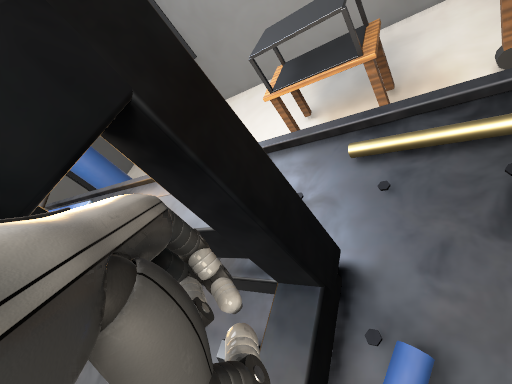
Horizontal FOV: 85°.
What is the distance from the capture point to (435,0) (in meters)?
2.171

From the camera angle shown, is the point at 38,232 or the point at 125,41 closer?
the point at 38,232

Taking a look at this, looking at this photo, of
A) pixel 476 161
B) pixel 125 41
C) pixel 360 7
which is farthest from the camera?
pixel 360 7

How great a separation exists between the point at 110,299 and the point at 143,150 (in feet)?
0.434

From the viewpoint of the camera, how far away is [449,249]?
0.286 meters

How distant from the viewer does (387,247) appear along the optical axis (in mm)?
323

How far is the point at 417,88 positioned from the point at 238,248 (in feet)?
6.216

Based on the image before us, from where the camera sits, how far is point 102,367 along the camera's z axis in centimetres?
7.3

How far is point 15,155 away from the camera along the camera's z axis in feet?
0.351

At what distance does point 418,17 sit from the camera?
222.1 centimetres

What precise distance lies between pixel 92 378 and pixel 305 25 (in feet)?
5.163

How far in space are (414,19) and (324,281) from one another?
2.710 meters

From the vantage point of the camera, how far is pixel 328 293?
0.976ft

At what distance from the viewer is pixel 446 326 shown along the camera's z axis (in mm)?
249

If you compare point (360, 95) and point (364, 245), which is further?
point (360, 95)

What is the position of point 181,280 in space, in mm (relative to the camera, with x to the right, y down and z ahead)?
(-41, 49, 156)

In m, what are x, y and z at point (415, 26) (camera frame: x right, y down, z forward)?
(1.230, -1.277, 2.165)

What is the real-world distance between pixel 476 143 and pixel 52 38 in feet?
1.371

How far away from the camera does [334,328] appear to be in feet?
0.979

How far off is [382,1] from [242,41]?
132.5 centimetres

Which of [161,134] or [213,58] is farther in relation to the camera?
[213,58]

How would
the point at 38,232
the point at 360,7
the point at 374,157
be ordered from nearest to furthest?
the point at 38,232, the point at 374,157, the point at 360,7

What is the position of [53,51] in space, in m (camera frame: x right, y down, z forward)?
(-0.088, -0.061, 0.121)
